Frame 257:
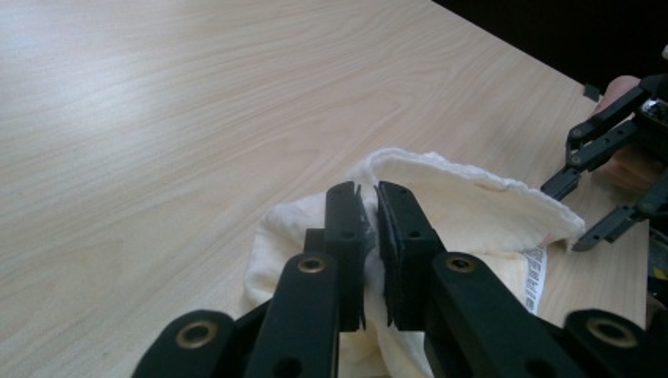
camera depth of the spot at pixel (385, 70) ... 35.4 centimetres.
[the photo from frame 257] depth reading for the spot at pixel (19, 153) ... 18.4 centimetres.
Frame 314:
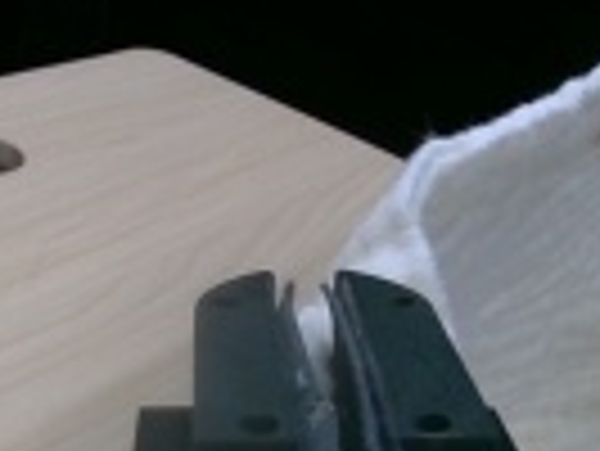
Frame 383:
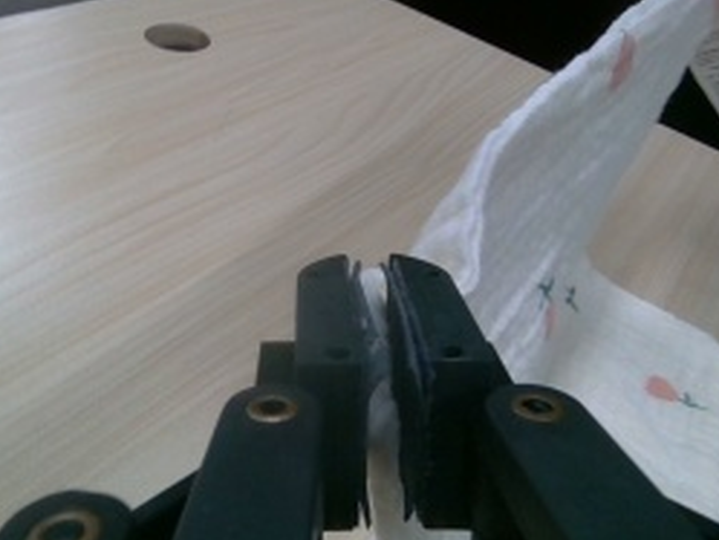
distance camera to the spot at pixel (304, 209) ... 34.5 centimetres.
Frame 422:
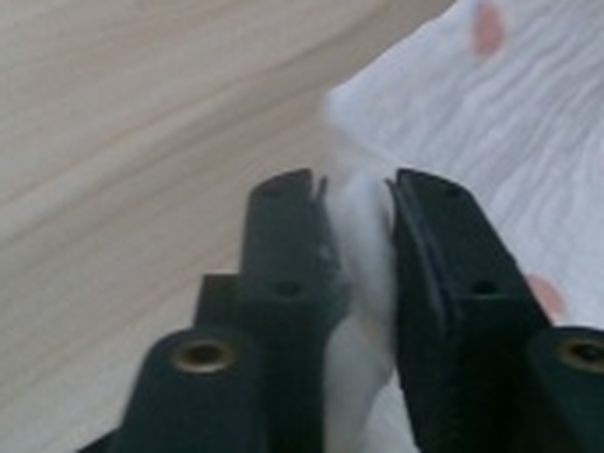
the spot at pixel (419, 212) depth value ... 9.6 centimetres.
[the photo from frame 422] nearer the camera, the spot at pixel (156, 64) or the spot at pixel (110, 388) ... The spot at pixel (110, 388).
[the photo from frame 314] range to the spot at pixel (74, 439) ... 37.1 centimetres.
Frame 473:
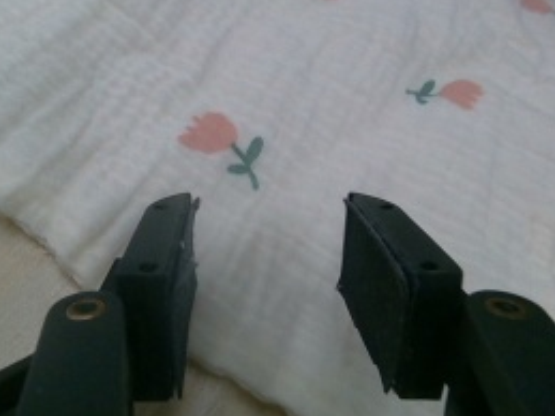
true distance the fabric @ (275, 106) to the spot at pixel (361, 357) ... 8.2 centimetres.
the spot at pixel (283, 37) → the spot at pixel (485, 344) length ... 13.7 centimetres.
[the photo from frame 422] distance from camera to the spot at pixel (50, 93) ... 23.7 centimetres.
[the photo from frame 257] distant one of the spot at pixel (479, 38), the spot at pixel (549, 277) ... The spot at pixel (479, 38).
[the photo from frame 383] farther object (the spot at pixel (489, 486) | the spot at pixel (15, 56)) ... The spot at pixel (15, 56).
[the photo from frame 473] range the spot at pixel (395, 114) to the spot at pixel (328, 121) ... 2.6 centimetres.
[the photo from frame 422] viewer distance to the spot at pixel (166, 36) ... 27.1 centimetres.
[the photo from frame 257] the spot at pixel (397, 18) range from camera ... 46.0 centimetres.
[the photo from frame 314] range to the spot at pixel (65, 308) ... 44.5 centimetres.
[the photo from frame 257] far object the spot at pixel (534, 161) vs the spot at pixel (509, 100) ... The spot at pixel (509, 100).
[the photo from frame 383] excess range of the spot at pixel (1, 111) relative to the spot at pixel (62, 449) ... 13.5 centimetres.
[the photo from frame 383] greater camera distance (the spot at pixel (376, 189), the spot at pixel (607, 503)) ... The spot at pixel (376, 189).
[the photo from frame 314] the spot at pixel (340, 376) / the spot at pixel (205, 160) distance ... 52.8 centimetres.
